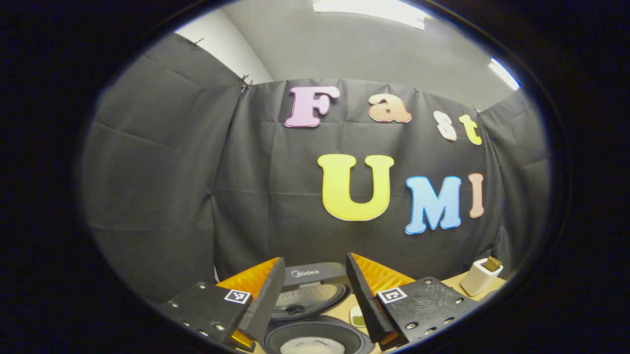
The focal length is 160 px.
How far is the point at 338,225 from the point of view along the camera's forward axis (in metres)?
0.65

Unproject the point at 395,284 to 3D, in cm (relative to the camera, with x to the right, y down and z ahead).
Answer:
(5.8, 8.8, 7.8)

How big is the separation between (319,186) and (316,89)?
0.69 m

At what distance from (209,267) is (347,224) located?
29.58 inches

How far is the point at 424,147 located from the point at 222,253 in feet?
4.15

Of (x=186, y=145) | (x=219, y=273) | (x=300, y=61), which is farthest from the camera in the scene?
(x=300, y=61)

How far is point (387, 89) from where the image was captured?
822mm

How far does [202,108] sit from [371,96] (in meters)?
0.99

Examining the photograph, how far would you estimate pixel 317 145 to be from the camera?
745mm

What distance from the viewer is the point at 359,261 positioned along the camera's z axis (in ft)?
0.42

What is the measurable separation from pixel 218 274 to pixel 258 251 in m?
0.37

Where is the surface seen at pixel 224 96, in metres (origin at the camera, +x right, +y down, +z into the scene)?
(-0.578, -0.588, 0.735)

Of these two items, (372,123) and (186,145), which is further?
(372,123)

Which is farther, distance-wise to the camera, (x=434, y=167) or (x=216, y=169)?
(x=216, y=169)

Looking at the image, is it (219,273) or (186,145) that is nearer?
(186,145)

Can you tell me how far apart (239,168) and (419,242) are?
0.99 meters

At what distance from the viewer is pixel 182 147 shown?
1.697 feet

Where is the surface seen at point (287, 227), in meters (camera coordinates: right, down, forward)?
(-0.127, 0.249, 0.663)

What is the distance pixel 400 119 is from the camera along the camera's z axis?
73.6cm

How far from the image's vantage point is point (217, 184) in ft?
2.37

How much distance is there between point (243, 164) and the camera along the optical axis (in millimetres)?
735

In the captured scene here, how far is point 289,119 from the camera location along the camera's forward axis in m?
0.80

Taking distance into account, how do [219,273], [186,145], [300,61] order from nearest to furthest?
1. [186,145]
2. [219,273]
3. [300,61]
